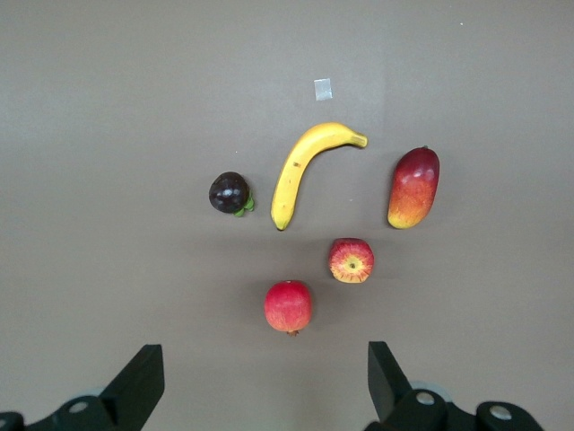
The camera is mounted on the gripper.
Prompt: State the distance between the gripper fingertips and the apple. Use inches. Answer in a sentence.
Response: I'd put it at 13.9 in.

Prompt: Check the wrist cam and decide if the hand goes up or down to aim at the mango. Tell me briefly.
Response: In the picture, up.

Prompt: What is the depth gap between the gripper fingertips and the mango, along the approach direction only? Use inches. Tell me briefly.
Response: Something like 12.8 in.

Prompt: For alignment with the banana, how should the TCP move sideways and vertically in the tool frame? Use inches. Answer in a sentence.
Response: It needs 0.8 in right and 4.3 in up.

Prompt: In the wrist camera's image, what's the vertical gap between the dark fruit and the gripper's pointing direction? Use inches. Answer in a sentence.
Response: Jog 2.7 in up.

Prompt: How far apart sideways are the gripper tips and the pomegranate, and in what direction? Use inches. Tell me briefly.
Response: Roughly 0.3 in right.

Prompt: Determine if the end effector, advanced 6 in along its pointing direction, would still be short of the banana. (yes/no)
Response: Yes

